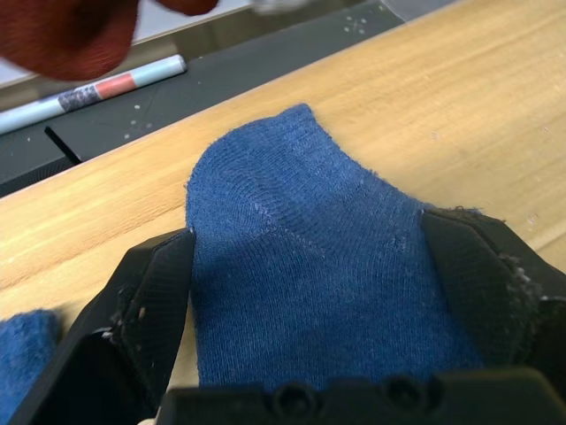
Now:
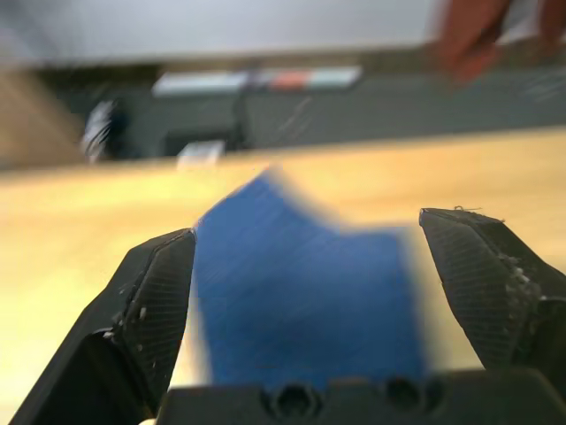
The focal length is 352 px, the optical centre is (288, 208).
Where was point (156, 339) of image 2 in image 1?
on the gripper
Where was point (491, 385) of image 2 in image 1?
on the gripper
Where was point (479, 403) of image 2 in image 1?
on the gripper
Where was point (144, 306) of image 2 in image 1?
on the gripper
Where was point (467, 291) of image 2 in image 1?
on the gripper
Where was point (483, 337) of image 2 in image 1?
on the gripper
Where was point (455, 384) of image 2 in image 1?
on the gripper
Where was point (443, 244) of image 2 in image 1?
on the gripper
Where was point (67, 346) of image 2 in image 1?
on the gripper
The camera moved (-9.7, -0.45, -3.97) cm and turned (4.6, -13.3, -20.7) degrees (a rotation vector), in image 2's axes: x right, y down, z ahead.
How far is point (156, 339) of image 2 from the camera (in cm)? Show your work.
Match in image 1: it moves with the camera, so can't triangulate
Estimated depth ~ 7.0 cm
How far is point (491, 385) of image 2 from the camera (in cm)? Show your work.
Match in image 1: it moves with the camera, so can't triangulate
Estimated depth ~ 5.1 cm
